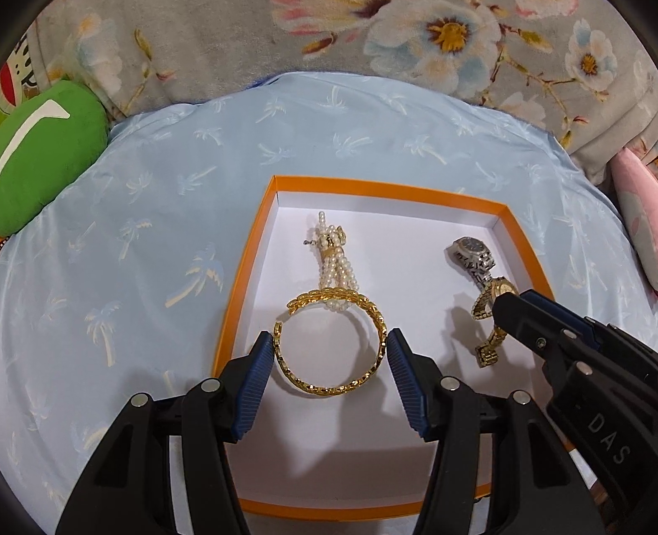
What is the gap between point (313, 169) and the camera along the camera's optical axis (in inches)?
9.66

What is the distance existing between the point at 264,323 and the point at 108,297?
13.3cm

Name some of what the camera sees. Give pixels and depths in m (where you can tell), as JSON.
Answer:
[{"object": "pearl bracelet", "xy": [335, 264]}, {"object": "pale blue cloth", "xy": [132, 230], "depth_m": 0.185}, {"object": "green cushion", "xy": [44, 159]}, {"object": "orange box", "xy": [372, 185], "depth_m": 0.187}, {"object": "gold bangle", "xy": [333, 343]}, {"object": "floral blanket", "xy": [228, 42]}]

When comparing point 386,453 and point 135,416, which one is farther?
point 386,453

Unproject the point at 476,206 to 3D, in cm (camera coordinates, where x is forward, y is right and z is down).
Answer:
(19.3, 12.8, -5.3)

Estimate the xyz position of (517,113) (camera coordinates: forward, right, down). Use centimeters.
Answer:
(32.8, 36.3, -29.8)

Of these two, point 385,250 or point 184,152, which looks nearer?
point 385,250

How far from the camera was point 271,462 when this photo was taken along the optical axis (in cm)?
9.7

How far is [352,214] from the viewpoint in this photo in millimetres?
204

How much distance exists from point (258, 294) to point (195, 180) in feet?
0.511

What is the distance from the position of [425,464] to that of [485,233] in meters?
0.193

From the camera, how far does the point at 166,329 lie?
136mm

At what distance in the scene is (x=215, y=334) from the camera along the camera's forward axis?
139mm

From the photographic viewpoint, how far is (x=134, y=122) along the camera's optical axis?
303 millimetres

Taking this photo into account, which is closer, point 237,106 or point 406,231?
point 406,231

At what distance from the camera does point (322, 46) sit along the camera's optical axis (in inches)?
10.96

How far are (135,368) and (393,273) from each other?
7.16 inches

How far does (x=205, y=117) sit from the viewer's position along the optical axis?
0.287m
